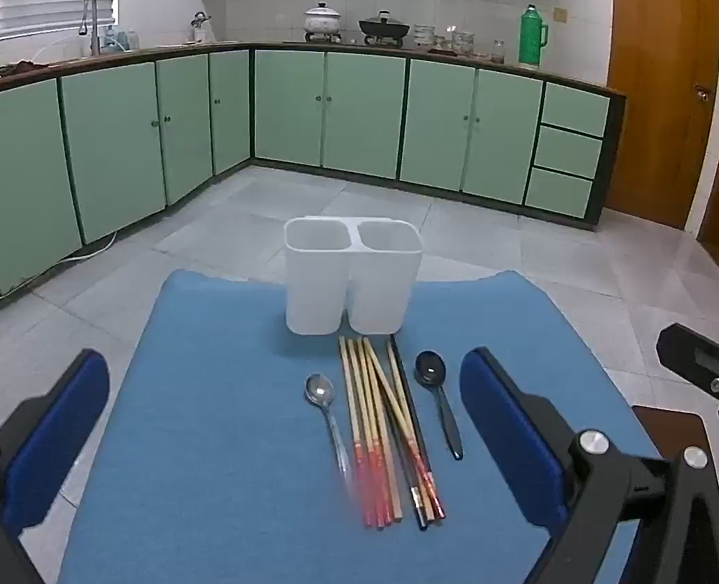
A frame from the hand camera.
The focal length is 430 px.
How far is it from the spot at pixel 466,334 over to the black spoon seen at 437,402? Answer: About 126 millimetres.
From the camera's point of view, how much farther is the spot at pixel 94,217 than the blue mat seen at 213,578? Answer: Roughly 1190 millimetres.
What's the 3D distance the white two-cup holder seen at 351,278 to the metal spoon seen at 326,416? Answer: approx 154 millimetres
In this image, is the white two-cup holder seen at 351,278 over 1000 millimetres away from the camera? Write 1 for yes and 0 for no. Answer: 0
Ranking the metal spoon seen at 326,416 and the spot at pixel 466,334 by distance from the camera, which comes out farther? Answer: I'd go with the spot at pixel 466,334.
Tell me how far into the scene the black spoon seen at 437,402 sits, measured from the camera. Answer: It's about 431 millimetres away.
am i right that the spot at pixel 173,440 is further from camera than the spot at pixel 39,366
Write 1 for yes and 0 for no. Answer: 0
